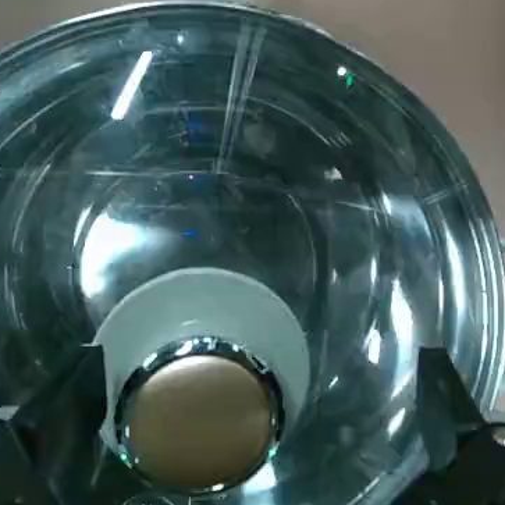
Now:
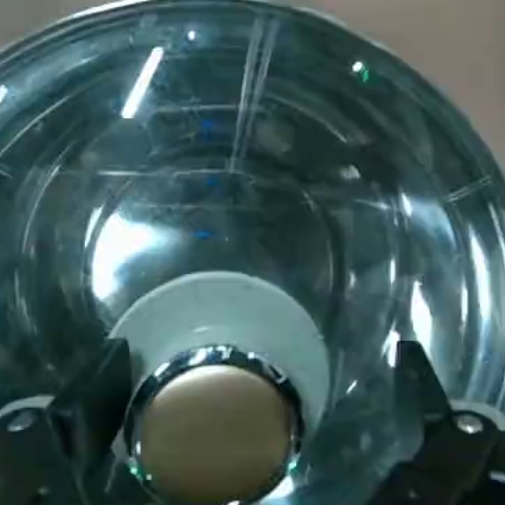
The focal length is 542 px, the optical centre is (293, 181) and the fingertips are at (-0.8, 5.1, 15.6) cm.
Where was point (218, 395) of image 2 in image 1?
[204, 384]
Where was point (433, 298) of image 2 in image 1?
[412, 296]
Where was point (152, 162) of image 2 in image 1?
[140, 162]
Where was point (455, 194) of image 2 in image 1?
[433, 196]
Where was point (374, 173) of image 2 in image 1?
[356, 174]
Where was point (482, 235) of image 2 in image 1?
[457, 235]
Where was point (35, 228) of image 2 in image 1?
[25, 226]
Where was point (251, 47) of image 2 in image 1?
[237, 53]
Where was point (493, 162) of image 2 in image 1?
[468, 165]
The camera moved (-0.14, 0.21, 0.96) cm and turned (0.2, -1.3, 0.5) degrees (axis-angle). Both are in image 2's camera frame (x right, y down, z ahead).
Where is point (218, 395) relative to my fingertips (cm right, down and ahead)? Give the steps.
Same point in image 1: (204, 384)
Lens distortion: small
Without the rotation = (204, 384) rotated by (-0.2, 1.3, -0.5) degrees = (218, 386)
Disparity in y = 386 - 395 = -9 px, too small to triangulate
Depth ≈ 13.2 cm
Right of the camera = (x - centre x) × depth / focal length = (218 - 293) × 13.2 / 542 = -1.8 cm
Down from the camera = (y - centre y) × depth / focal length = (395 - 181) × 13.2 / 542 = 5.2 cm
Offset = (right, down, depth) - fingertips = (-1.8, 5.2, 13.2) - (-0.8, 5.1, 15.6) = (-1.0, 0.1, -2.4) cm
Would the fingertips close on that exact spot? yes
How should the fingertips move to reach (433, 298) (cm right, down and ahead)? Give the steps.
Same point in image 1: (412, 296)
Lens distortion: small
Without the rotation = (412, 296) rotated by (-0.2, 1.3, -0.5) degrees = (426, 297)
Disparity in x = 426 - 433 = -7 px, too small to triangulate
Depth ≈ 21.3 cm
Right of the camera = (x - centre x) × depth / focal length = (433 - 293) × 21.3 / 542 = 5.5 cm
Down from the camera = (y - centre y) × depth / focal length = (298 - 181) × 21.3 / 542 = 4.6 cm
Offset = (right, down, depth) - fingertips = (5.5, 4.6, 21.3) - (-0.8, 5.1, 15.6) = (6.3, -0.5, 5.7) cm
Would the fingertips close on that exact spot? no
